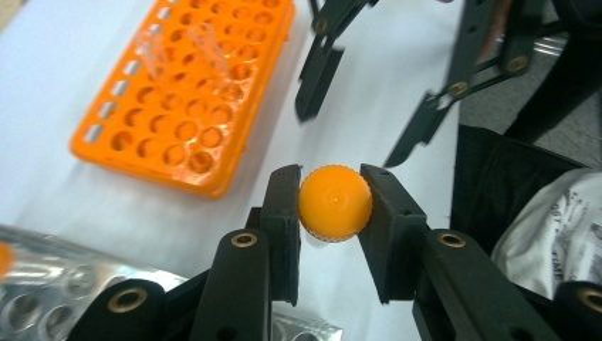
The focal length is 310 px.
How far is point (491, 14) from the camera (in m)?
0.12
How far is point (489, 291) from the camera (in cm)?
5.5
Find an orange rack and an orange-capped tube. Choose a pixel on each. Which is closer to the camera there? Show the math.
Orange rack: at (163, 130), depth ≈ 25.2 cm
Orange-capped tube: at (335, 195), depth ≈ 8.3 cm
Comparison: 8.3 < 25.2
Closer to the camera: orange-capped tube
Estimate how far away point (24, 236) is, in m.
0.19
